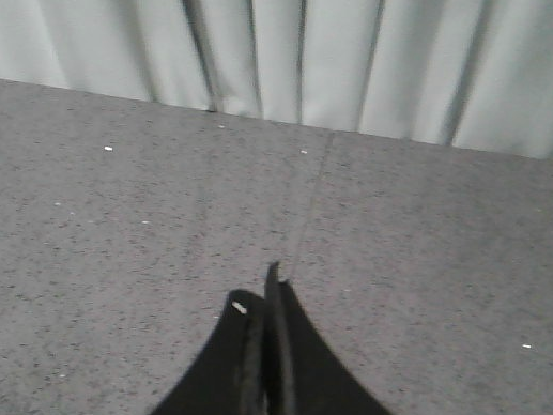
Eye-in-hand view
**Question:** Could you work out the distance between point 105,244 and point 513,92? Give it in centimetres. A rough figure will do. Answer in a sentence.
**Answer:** The straight-line distance between point 105,244 and point 513,92 is 44cm.

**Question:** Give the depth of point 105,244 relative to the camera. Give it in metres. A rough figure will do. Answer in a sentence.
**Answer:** From the lens, point 105,244 is about 0.49m away.

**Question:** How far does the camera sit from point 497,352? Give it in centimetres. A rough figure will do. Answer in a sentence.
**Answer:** Looking through the camera, point 497,352 is about 43cm away.

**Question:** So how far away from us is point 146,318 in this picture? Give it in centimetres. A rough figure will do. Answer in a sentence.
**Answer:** The distance from the camera to point 146,318 is 44cm.

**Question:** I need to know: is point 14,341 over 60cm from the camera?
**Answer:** No

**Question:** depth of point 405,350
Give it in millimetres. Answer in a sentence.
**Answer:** Point 405,350 sits 430mm from the camera.

